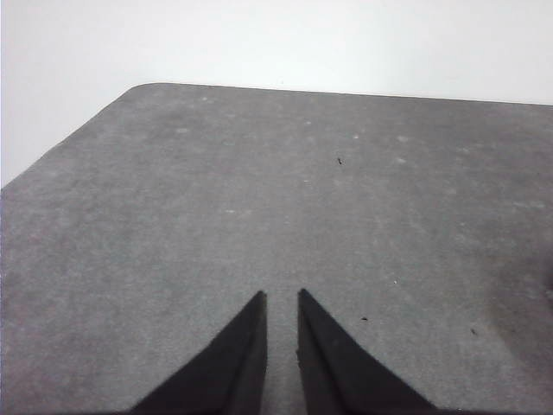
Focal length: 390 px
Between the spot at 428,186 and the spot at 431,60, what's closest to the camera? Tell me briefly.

The spot at 428,186 sits closer.

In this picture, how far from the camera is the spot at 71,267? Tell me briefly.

The depth is 30.4 cm.

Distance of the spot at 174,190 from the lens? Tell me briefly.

40.9 cm, roughly.

